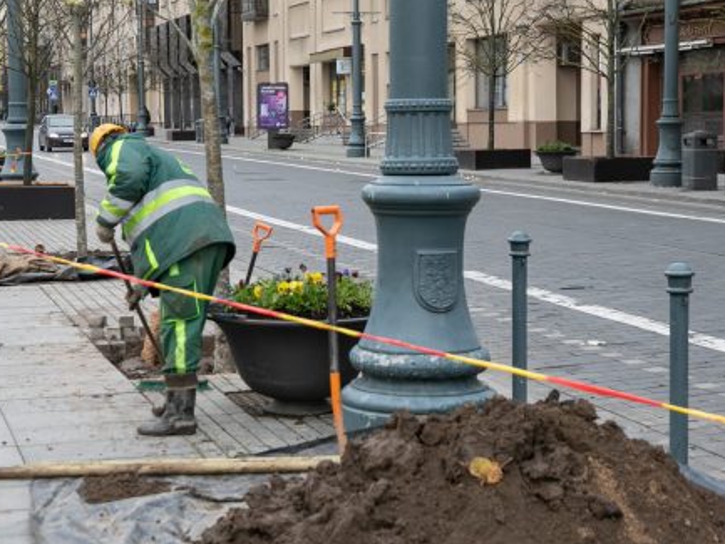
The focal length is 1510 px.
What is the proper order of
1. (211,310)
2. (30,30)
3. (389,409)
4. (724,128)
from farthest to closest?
(724,128) > (30,30) > (211,310) > (389,409)

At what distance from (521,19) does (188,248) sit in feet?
127

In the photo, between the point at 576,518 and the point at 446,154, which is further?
the point at 446,154

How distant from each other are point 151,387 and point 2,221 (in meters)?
13.5

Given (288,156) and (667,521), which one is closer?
(667,521)

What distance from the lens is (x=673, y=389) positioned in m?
6.00

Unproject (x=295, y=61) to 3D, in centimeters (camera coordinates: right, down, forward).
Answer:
(-307, -966, 6916)

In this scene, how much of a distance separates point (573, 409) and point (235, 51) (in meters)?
75.6

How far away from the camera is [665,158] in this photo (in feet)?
98.0

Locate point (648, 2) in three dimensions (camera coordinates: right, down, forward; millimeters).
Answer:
(7505, -7064, 39590)

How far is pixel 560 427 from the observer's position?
5.25 meters

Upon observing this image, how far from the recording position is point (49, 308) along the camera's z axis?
12.8m

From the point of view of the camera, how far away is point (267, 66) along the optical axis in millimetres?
74174

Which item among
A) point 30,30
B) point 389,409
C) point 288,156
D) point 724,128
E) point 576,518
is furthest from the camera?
point 288,156

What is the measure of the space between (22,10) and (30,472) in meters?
17.7

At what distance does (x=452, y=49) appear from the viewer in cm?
4873

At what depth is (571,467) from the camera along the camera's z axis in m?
5.06

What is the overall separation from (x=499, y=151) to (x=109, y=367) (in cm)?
2986

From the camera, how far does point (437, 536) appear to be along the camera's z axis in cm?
480

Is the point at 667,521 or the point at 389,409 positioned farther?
the point at 389,409

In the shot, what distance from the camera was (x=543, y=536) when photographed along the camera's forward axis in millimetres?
4803

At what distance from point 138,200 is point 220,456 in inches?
63.9

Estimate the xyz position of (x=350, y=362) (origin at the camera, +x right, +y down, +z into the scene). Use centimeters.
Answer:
(-6, 43, 708)
